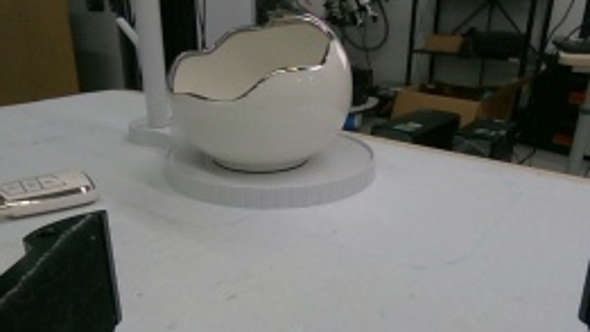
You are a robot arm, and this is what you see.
Q1. Before the grasp: does the bowl seen at (261, 89) fit within a 20 centimeters grip aperture?
A1. yes

Q2. Find the depth of the white car key fob seen at (25, 197). Reply in plain English.
A2. The white car key fob seen at (25, 197) has a depth from the camera of 30.9 centimeters.

Q3. Find the distance between the bowl seen at (261, 89) and the camera. Reply in plain English.
A3. Relative to the camera, the bowl seen at (261, 89) sits at a depth of 29.9 centimeters.

